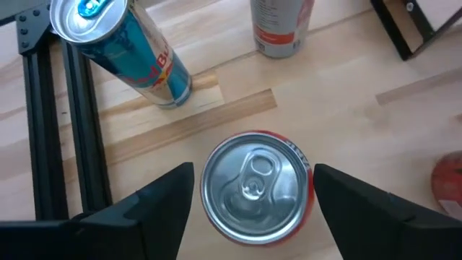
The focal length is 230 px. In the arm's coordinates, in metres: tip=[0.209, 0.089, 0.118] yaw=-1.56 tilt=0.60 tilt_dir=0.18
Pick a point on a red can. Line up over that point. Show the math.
Red can: at (257, 185)
Spot straight below the gripper: (255, 174)
Error right in the image ≈ 0.001 m
Error up in the image ≈ -0.006 m
Image right, in the arm's axes = (cos(yaw), sin(yaw)) = (cos(-1.56), sin(-1.56)) = (0.011, -1.000)
Image up, in the arm's axes = (-sin(yaw), cos(yaw)) = (1.000, 0.011)
Move = error right * image right + error up * image up = 0.001 * (0.011, -1.000) + (-0.006) * (1.000, 0.011) = (-0.006, -0.001) m
Target = tip + move = (0.209, 0.089) + (-0.006, -0.001) = (0.203, 0.088) m
Length of the move = sqrt((-0.006)^2 + (-0.001)^2) = 0.006 m
Lined up already (within 0.02 m)? 0.006 < 0.02, so yes
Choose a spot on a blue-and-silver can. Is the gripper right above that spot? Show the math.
Blue-and-silver can: at (123, 50)
Spot straight below the gripper: (255, 174)
Error right in the image ≈ -0.084 m
Error up in the image ≈ 0.082 m
Image right, in the arm's axes = (cos(yaw), sin(yaw)) = (cos(-1.56), sin(-1.56)) = (0.011, -1.000)
Image up, in the arm's axes = (-sin(yaw), cos(yaw)) = (1.000, 0.011)
Move = error right * image right + error up * image up = -0.084 * (0.011, -1.000) + 0.082 * (1.000, 0.011) = (0.081, 0.085) m
Target = tip + move = (0.209, 0.089) + (0.081, 0.085) = (0.290, 0.174) m
Length of the move = sqrt(0.081^2 + 0.085^2) = 0.117 m
Lined up (within 0.02 m)? 0.117 >= 0.02, so no
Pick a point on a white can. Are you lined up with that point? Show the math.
White can: at (280, 26)
Spot straight below the gripper: (255, 174)
Error right in the image ≈ 0.023 m
Error up in the image ≈ 0.130 m
Image right, in the arm's axes = (cos(yaw), sin(yaw)) = (cos(-1.56), sin(-1.56)) = (0.011, -1.000)
Image up, in the arm's axes = (-sin(yaw), cos(yaw)) = (1.000, 0.011)
Move = error right * image right + error up * image up = 0.023 * (0.011, -1.000) + 0.130 * (1.000, 0.011) = (0.130, -0.022) m
Target = tip + move = (0.209, 0.089) + (0.130, -0.022) = (0.339, 0.067) m
Length of the move = sqrt(0.130^2 + (-0.022)^2) = 0.132 m
Lined up (within 0.02 m)? 0.132 >= 0.02, so no
